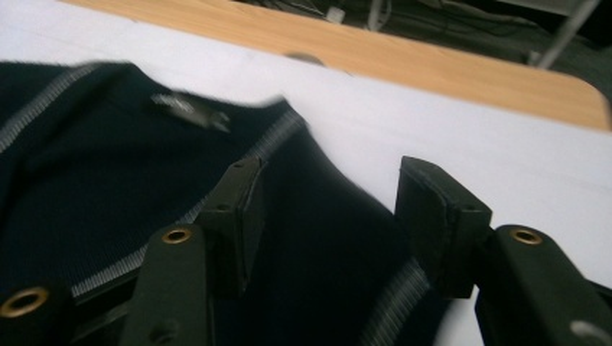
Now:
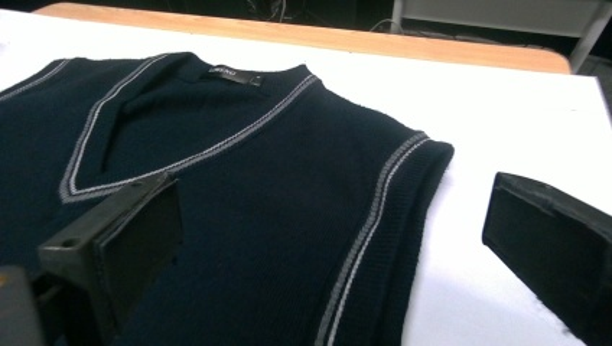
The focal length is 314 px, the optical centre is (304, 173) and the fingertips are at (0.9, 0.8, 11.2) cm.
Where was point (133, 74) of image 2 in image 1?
[41, 101]
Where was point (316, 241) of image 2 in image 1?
out of view
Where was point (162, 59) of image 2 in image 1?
[87, 76]
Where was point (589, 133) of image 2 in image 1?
out of view
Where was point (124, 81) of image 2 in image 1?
[26, 115]
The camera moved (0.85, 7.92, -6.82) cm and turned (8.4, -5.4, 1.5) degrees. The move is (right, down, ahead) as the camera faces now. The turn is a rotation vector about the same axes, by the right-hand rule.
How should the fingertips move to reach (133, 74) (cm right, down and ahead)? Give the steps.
Same point in image 1: (41, 101)
Lens distortion: small
Without the rotation = (41, 101) rotated by (-8.4, 5.4, -1.5) degrees = (91, 157)
Disparity in y = 157 - 74 = 83 px
Pixels from centre = 157 - 173 = -16 px
Depth = (focal length * move down - pixels from centre * move ahead) / disparity = (314 * 7.92 - (-16) * (-6.82)) / 83 = (2486.88 - 109.12) / 83 = 2377.76 / 83 = 28.6 cm
Right of the camera ~ -15.7 cm
Down from the camera ~ -9.2 cm
Offset = (right, down, depth) - fingertips = (-15.7, -9.2, 28.6) - (0.9, 0.8, 11.2) = (-16.6, -10.0, 17.4) cm
Between the fingers? no
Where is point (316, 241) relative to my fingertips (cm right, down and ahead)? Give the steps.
Same point in image 1: out of view, so can't triangulate
Depth ~ 17.0 cm
Right of the camera = (x - centre x) * depth / focal length = (316 - 304) * 17.0 / 314 = 0.6 cm
Down from the camera = (y - centre y) * depth / focal length = (241 - 173) * 17.0 / 314 = 3.7 cm
Offset = (right, down, depth) - fingertips = (0.6, 3.7, 17.0) - (0.9, 0.8, 11.2) = (-0.3, 2.9, 5.8) cm
Between the fingers? no
